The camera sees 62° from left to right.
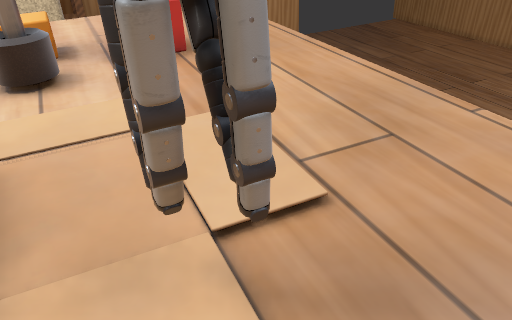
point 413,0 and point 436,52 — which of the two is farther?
point 413,0

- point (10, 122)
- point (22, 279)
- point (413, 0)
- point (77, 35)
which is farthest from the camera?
point (413, 0)

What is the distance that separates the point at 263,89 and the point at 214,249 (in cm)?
12.4

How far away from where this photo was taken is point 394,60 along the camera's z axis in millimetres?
2877

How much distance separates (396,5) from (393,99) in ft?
12.531

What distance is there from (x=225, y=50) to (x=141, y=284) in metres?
0.144

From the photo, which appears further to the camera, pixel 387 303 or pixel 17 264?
pixel 17 264

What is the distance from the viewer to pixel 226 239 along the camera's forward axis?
0.280 meters

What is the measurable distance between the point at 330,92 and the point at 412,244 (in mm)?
260

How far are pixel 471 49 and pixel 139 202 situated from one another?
324.7 centimetres

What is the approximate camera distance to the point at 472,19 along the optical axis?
10.460 ft

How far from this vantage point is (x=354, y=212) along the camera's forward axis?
298 mm

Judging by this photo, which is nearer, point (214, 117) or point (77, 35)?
point (214, 117)

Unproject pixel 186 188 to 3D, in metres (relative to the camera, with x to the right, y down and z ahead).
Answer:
(-0.055, 0.022, 0.334)

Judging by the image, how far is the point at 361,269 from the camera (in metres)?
0.251

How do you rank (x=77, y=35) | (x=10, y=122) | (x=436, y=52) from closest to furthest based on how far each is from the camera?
(x=10, y=122)
(x=77, y=35)
(x=436, y=52)

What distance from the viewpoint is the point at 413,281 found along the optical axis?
0.793 ft

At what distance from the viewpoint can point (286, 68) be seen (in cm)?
57.2

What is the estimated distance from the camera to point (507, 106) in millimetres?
2167

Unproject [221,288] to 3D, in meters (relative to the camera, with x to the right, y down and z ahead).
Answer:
(-0.019, 0.071, 0.233)

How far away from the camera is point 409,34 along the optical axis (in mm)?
3420

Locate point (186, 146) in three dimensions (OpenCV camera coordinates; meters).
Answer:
(-0.062, -0.012, 0.376)

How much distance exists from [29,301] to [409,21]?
4.051 m
